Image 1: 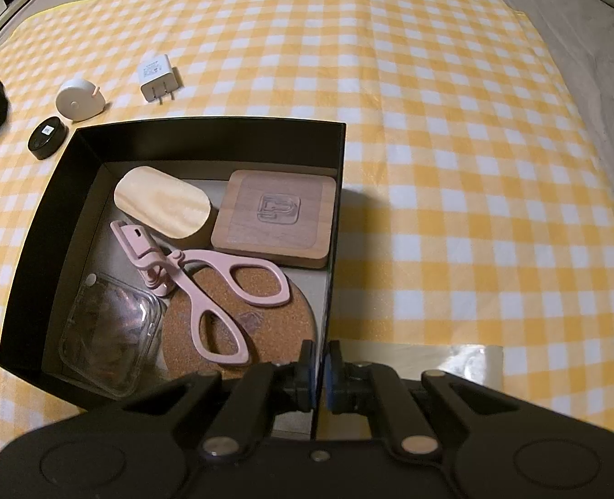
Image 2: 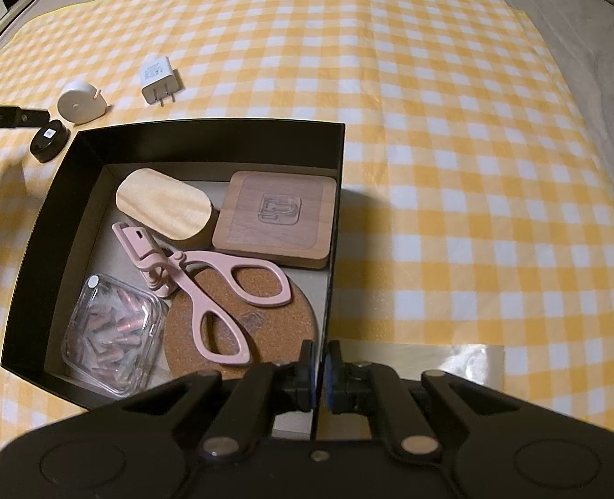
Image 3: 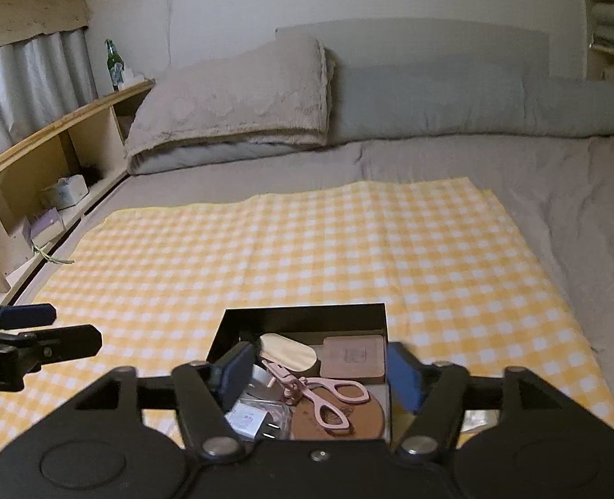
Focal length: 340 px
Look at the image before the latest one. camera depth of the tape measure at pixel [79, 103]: 27.8 cm
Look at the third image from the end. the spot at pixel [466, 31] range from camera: 33.1 cm
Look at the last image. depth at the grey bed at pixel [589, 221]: 51.6 cm
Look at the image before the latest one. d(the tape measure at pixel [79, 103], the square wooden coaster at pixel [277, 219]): 27.2 cm
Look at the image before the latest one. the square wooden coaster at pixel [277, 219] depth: 21.6 cm
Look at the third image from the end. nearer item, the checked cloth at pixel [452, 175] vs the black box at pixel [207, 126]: the black box
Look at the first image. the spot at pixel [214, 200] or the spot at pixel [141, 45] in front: the spot at pixel [214, 200]
